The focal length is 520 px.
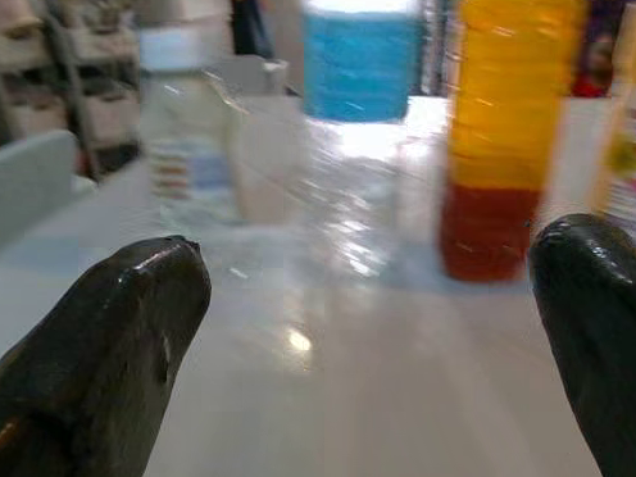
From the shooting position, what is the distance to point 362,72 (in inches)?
10.12

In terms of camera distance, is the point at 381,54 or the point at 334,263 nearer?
the point at 381,54

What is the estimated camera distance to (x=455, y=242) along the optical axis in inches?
11.99

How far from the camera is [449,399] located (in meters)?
0.23

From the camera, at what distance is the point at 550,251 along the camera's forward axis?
9.2 centimetres

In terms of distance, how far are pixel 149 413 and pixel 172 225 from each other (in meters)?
0.23

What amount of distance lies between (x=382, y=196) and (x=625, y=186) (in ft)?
0.43

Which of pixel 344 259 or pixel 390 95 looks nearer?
pixel 390 95

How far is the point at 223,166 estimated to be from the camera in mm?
291

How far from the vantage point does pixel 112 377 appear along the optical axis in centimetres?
6.5

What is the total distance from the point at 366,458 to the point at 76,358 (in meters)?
0.16

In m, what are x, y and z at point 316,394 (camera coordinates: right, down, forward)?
(-0.001, 0.069, 0.232)

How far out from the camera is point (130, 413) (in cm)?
7.2

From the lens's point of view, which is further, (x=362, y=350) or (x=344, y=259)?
(x=344, y=259)

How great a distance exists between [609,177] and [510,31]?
105 millimetres

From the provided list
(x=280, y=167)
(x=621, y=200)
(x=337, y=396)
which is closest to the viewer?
(x=337, y=396)

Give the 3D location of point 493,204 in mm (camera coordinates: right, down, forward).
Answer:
(95, -18, 280)

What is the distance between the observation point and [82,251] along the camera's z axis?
35.3cm

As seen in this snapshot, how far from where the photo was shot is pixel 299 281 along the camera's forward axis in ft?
1.02

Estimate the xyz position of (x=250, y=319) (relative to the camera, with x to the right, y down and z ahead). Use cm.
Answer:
(-3.6, 4.3, 28.0)

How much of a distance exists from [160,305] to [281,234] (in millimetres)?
271

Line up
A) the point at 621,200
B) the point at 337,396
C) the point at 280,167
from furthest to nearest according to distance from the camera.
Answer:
the point at 280,167 → the point at 621,200 → the point at 337,396

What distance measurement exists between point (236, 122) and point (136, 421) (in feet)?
0.77
